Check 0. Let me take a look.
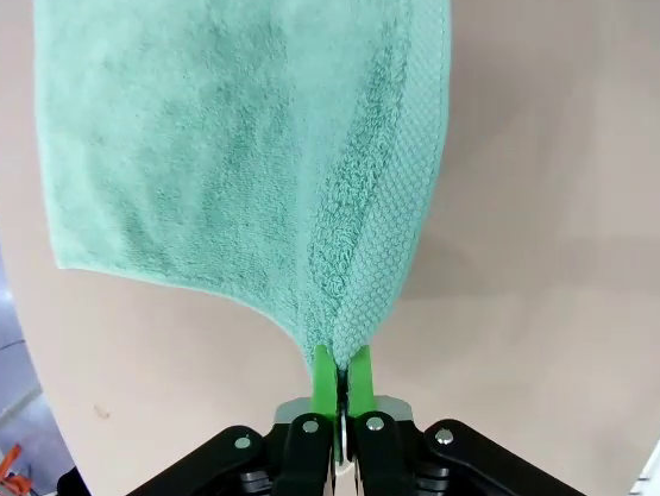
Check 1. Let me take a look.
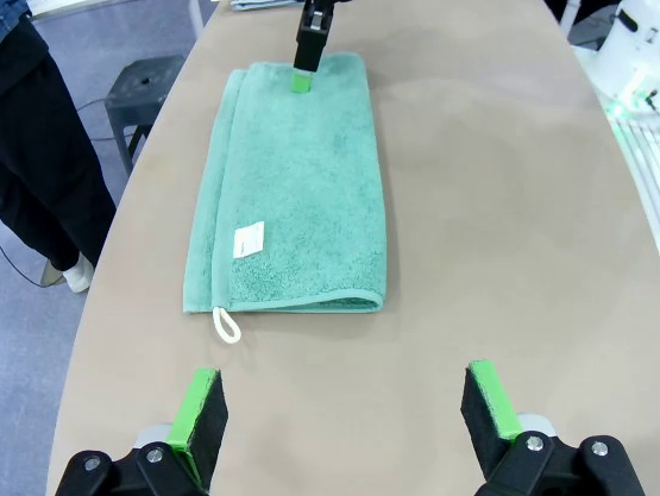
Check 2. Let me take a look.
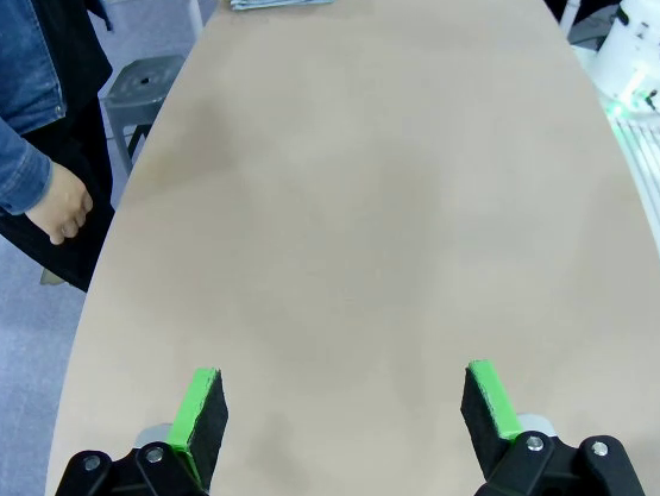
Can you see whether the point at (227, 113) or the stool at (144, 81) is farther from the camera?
the stool at (144, 81)
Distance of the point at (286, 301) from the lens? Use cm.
36.8 centimeters
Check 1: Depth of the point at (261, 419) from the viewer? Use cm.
31.7 centimeters
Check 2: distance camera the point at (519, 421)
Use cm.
9.9 centimeters
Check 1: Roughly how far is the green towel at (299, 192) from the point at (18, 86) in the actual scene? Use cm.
62.9 centimeters
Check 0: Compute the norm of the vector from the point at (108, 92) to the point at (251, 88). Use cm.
10.9 centimeters
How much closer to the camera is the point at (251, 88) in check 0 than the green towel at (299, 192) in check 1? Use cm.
19.6 centimeters
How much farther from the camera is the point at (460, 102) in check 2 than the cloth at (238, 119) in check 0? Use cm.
25.8 centimeters
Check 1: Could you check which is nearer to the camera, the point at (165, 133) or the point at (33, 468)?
the point at (165, 133)
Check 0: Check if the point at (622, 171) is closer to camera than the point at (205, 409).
yes
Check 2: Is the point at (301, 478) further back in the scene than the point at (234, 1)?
no
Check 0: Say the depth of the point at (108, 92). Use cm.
25.3 centimeters
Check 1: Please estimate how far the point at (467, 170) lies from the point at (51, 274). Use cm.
154.7 centimeters
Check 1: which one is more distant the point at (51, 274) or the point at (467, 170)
the point at (51, 274)
